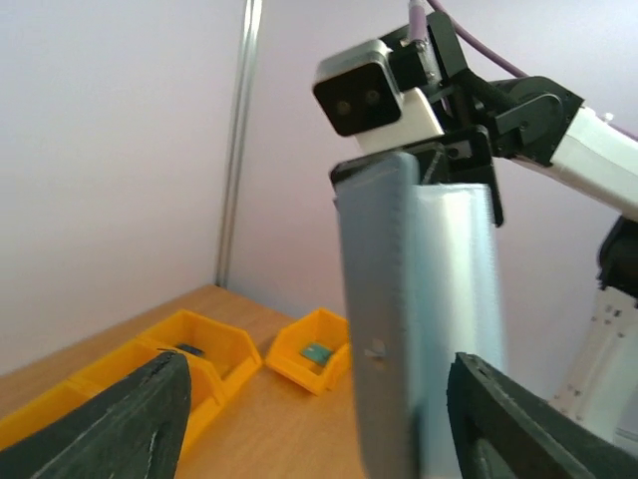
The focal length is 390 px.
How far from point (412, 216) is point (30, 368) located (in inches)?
29.46

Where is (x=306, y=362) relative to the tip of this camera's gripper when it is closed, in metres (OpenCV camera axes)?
(-0.019, 0.214, 0.670)

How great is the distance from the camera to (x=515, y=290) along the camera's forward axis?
29.82 inches

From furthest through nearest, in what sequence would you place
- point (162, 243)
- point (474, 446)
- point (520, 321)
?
point (162, 243) > point (520, 321) > point (474, 446)

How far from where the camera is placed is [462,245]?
115 millimetres

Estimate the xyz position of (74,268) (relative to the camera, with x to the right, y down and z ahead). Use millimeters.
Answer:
(-414, 55, 664)

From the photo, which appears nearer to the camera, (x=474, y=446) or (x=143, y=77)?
(x=474, y=446)

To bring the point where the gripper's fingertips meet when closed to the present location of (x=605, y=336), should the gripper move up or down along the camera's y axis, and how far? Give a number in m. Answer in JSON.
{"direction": "down", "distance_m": 0.076}

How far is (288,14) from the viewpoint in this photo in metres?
0.833

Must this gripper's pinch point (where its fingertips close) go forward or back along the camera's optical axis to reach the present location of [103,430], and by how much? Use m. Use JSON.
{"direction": "back", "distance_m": 0.036}

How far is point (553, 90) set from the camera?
0.985 ft

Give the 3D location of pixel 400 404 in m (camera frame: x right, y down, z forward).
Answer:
(0.023, 0.046, 0.107)

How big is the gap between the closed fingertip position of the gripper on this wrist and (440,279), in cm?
4.4

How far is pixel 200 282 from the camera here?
0.993 m

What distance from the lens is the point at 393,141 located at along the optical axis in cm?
24.5

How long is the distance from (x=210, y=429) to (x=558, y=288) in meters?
0.656

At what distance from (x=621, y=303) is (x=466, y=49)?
1.647 ft

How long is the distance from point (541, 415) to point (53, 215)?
70.7 centimetres

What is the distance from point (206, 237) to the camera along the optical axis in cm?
96.2

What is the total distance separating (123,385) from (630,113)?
812mm

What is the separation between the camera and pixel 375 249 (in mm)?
120

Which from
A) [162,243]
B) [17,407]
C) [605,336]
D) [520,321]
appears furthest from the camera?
[162,243]

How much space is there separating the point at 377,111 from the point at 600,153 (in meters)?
0.225

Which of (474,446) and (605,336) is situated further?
(605,336)

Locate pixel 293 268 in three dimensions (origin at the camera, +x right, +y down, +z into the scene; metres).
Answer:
(-0.054, 0.079, 0.953)

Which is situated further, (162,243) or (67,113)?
(162,243)

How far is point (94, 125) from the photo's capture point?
2.052 feet
